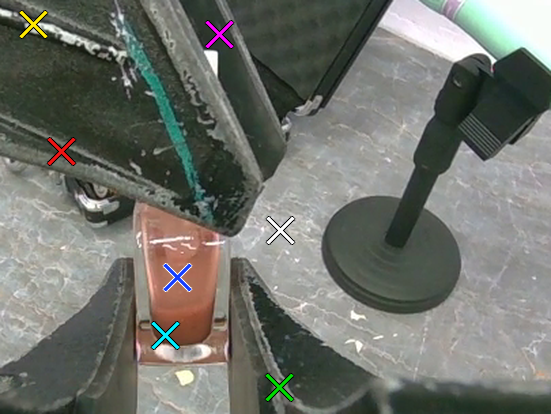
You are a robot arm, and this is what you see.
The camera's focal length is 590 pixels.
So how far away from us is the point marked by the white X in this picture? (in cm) approx. 50.7 centimeters
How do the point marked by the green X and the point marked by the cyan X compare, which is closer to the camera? the point marked by the green X
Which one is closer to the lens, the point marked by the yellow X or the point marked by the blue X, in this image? the point marked by the yellow X
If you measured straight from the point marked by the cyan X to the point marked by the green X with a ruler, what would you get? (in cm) approx. 5.0 centimeters
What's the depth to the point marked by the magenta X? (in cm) approx. 12.4 centimeters
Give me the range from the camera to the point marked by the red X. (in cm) approx. 10.5 centimeters
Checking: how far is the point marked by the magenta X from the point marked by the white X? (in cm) approx. 38.7 centimeters
